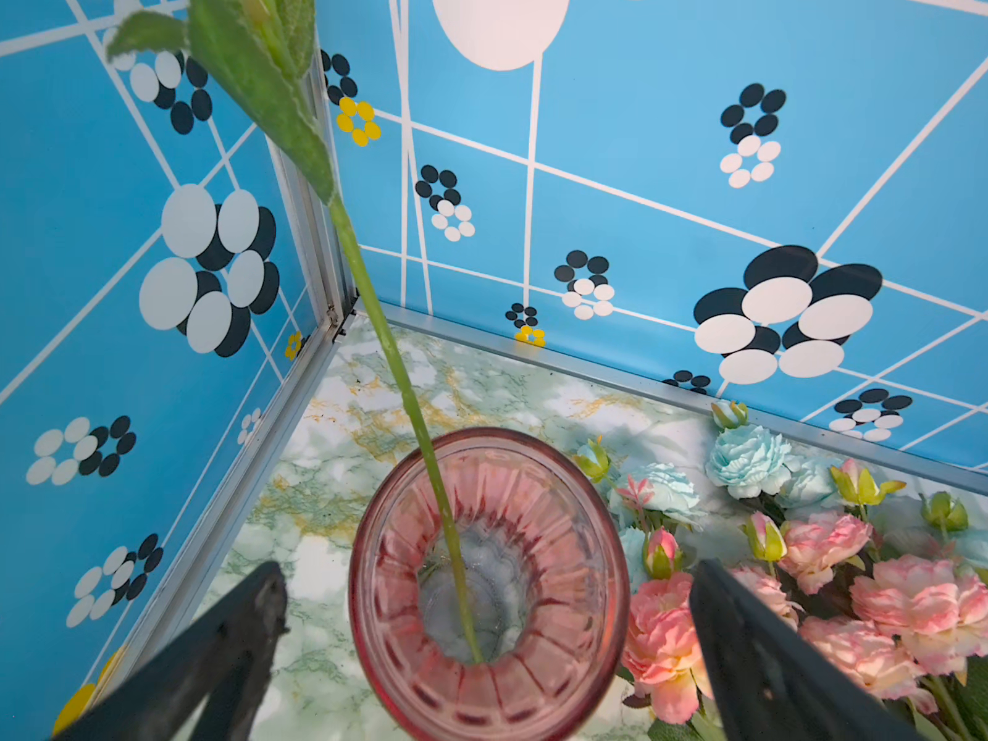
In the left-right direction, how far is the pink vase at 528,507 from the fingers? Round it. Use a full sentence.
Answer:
Centering the tool tip on the pink vase at 528,507 calls for a sideways translation of 2 centimetres right.
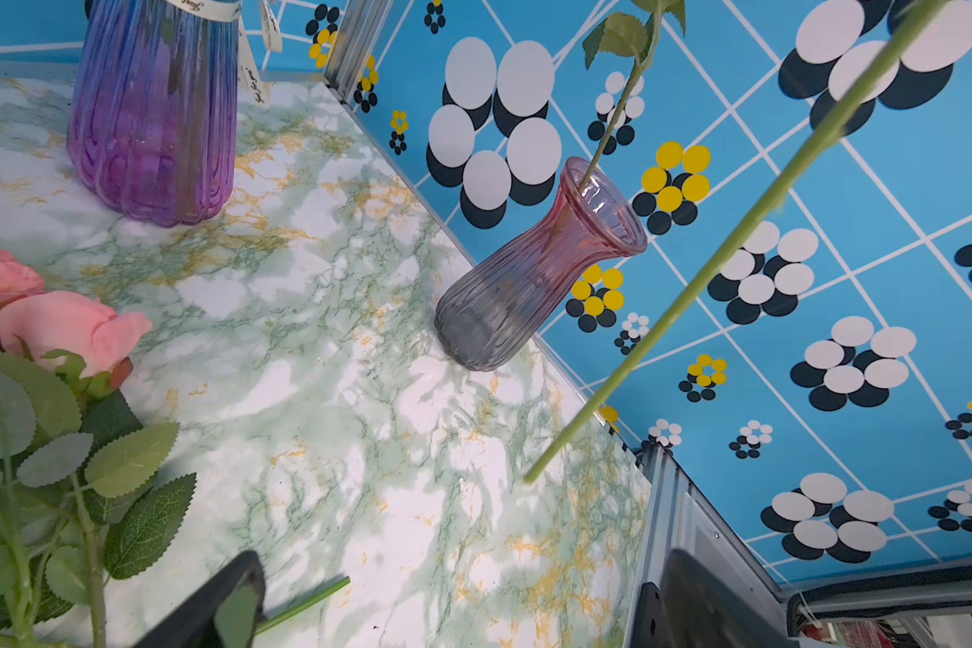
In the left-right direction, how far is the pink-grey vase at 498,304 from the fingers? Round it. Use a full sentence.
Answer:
Centering the tool tip on the pink-grey vase at 498,304 calls for a sideways translation of 4 centimetres right.
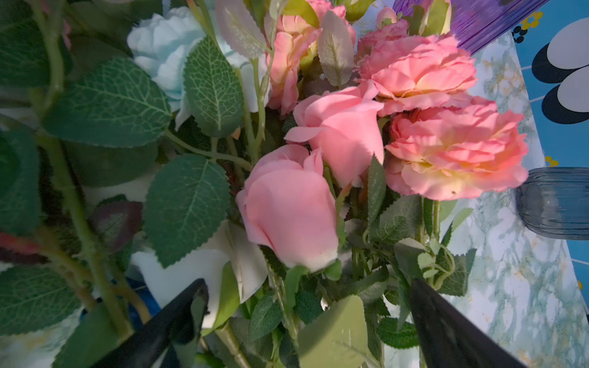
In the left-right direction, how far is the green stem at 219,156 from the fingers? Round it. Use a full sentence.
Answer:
Centering the tool tip on the green stem at 219,156 calls for a sideways translation of 4 centimetres left.
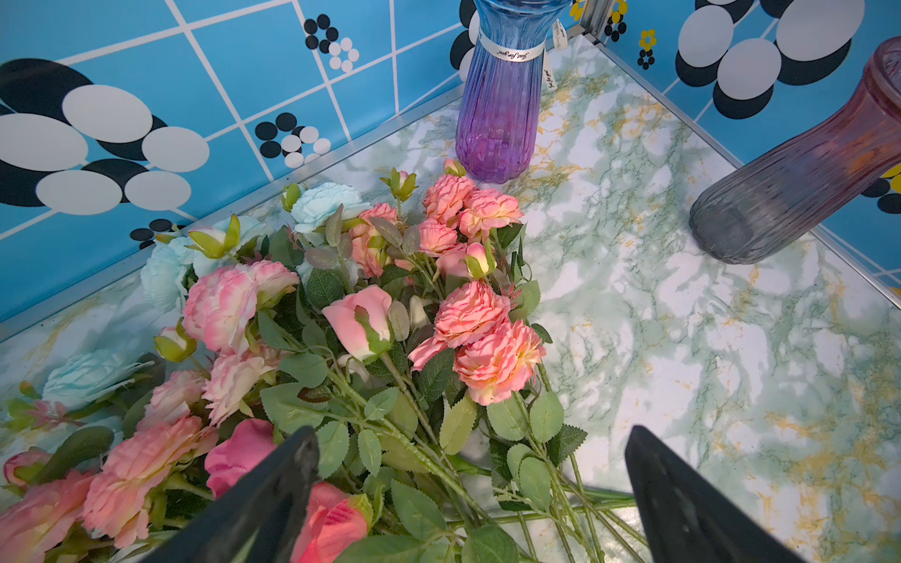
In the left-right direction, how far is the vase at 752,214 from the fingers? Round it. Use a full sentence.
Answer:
Centering the tool tip on the vase at 752,214 calls for a sideways translation of 32 centimetres right.
